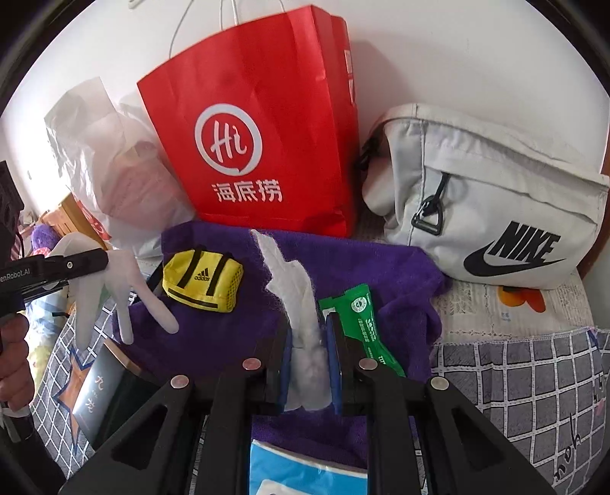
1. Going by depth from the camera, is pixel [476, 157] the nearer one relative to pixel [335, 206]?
yes
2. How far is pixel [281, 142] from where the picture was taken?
20 centimetres
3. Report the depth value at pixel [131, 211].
27 centimetres
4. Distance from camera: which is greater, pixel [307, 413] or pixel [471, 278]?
pixel [471, 278]
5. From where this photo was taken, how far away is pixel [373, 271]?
24 centimetres
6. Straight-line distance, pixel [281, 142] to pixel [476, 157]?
18 centimetres
